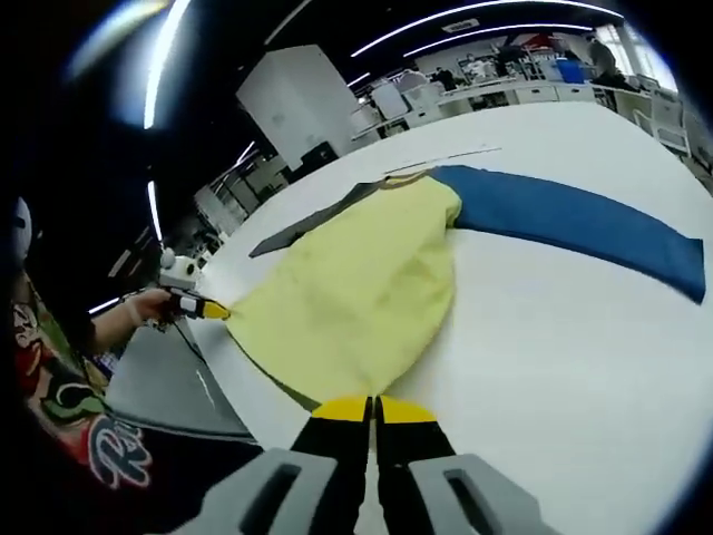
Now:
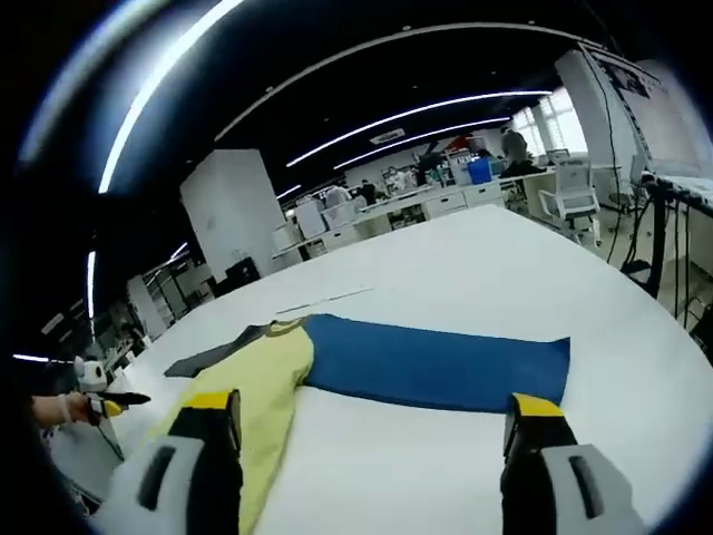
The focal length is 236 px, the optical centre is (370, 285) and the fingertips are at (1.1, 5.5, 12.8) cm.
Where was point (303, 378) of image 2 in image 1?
[454, 219]
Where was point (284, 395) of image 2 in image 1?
[437, 236]
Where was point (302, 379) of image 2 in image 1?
[453, 220]
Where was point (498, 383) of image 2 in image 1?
[659, 253]
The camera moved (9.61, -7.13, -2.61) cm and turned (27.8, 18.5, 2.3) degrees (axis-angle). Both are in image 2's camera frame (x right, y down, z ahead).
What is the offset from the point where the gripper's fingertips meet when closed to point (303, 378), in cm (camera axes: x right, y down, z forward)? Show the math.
In image 1: (454, 219)
Lens distortion: too large to triangulate
Depth by eye ≈ 29.2 cm
Right of the camera ≈ -9.0 cm
Down from the camera ≈ 12.5 cm
From the fingertips = (right, down, depth) - fingertips = (-9.0, 12.5, 29.2) - (1.1, 5.5, 12.8) = (-10.1, 7.0, 16.4) cm
Between the fingers? no
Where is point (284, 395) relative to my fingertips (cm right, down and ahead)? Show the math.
In image 1: (437, 236)
Lens distortion: too large to triangulate
Depth by eye ≈ 26.9 cm
Right of the camera ≈ -11.2 cm
Down from the camera ≈ 14.2 cm
From the fingertips = (right, down, depth) - fingertips = (-11.2, 14.2, 26.9) - (1.1, 5.5, 12.8) = (-12.3, 8.7, 14.1) cm
Between the fingers? no
